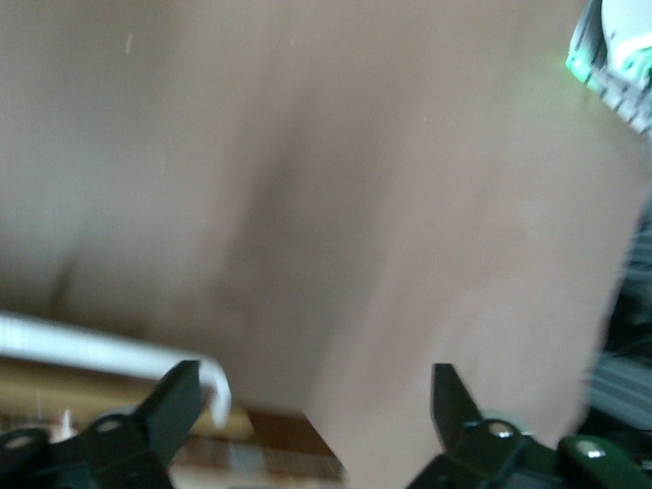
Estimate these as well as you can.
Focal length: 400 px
Q: Give me the range from the camera to the spot at pixel (265, 269). Give it in inches.
A: 16.3
Q: camera to the spot at pixel (526, 387) distance pls
Give it in inches.
A: 23.2
Q: depth from camera for the spot at pixel (46, 369)
Give it in inches.
A: 12.0
Q: The spot at pixel (567, 336) vs the spot at pixel (537, 25), which is nearer the lens?
A: spot at pixel (537, 25)
Q: dist the spot at pixel (229, 366) to the spot at pixel (537, 25)? Give it in inches.
A: 22.2
Q: Give me the depth of the spot at pixel (341, 108). Give it in inches.
A: 16.6
Q: Please give distance of the spot at pixel (265, 269) from the spot at pixel (567, 336). Give it in inches.
A: 19.6
